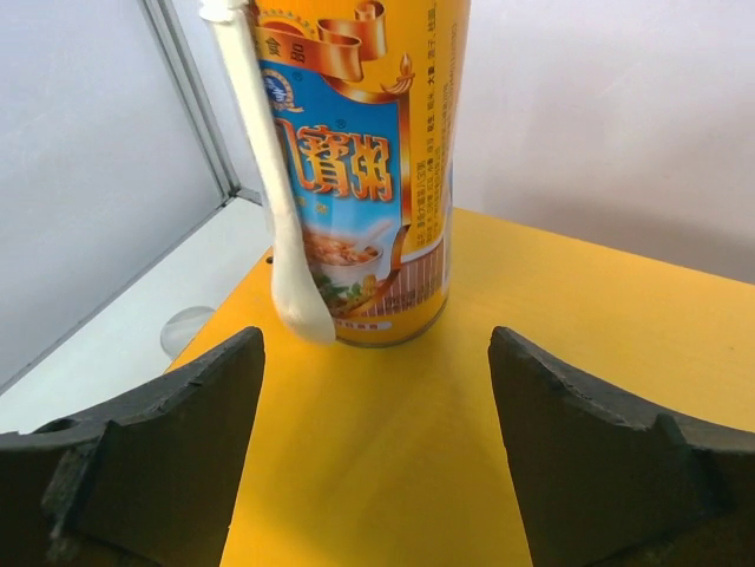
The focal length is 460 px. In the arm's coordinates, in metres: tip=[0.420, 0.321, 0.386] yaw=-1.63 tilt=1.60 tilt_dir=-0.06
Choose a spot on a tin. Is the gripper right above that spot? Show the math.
Tin: at (360, 76)
Spot straight below the gripper: (382, 384)
Error right in the picture: about 0.003 m
Error up in the picture: about 0.014 m
Picture right, in the arm's axes = (cos(yaw), sin(yaw)) = (cos(-1.63), sin(-1.63)) = (-0.059, -0.998)
Picture up, in the arm's axes = (-sin(yaw), cos(yaw)) = (0.998, -0.059)
Move = error right * picture right + error up * picture up = 0.003 * (-0.059, -0.998) + 0.014 * (0.998, -0.059) = (0.014, -0.004) m
Goal = tip + move = (0.420, 0.321) + (0.014, -0.004) = (0.434, 0.317) m
Length of the move = sqrt(0.014^2 + (-0.004)^2) = 0.015 m
Lined up (within 0.02 m)? 0.015 < 0.02, so yes
